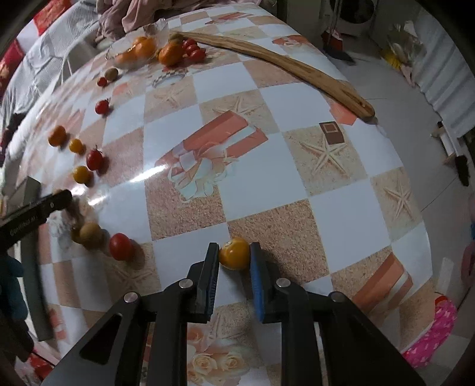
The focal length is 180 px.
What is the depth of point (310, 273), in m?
0.122
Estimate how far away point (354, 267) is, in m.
0.116
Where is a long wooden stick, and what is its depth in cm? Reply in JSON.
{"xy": [285, 64], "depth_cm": 16.3}
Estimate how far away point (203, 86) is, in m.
0.179
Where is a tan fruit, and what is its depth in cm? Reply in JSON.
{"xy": [90, 233], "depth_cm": 13.2}
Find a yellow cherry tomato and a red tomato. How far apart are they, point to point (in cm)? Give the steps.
Yellow cherry tomato: at (234, 253), depth ≈ 10.8 cm
Red tomato: at (120, 246), depth ≈ 12.7 cm
Gap in the image plane ≈ 9.4 cm
Depth gap = 12.7 − 10.8 = 1.9 cm
Distance = √(gap in the image plane² + depth gap²) = √(9.4² + 1.9²) = 9.6 cm
